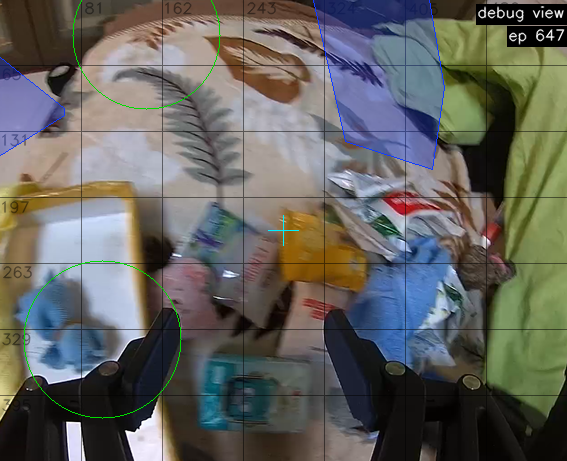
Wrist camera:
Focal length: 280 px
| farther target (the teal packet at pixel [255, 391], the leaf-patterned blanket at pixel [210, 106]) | the leaf-patterned blanket |
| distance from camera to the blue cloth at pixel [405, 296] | 0.18 m |
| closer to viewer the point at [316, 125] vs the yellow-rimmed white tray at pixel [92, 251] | the yellow-rimmed white tray at pixel [92, 251] |
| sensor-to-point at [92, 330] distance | 0.15 m |
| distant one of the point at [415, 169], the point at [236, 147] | the point at [415, 169] |
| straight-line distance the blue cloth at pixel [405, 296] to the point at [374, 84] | 0.36 m |
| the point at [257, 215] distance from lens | 0.24 m |
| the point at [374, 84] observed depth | 0.40 m |
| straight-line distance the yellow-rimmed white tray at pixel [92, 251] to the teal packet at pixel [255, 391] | 0.16 m |
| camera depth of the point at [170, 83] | 0.27 m |
